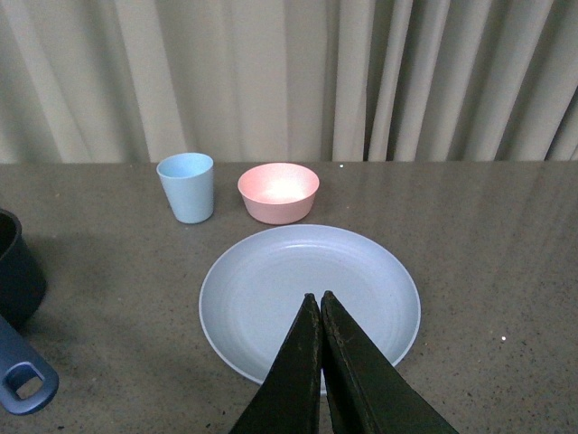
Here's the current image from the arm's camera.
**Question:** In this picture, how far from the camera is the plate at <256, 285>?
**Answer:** 16.0 inches

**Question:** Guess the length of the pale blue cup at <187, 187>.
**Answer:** 4.0 inches

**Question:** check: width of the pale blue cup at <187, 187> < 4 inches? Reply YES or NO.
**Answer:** YES

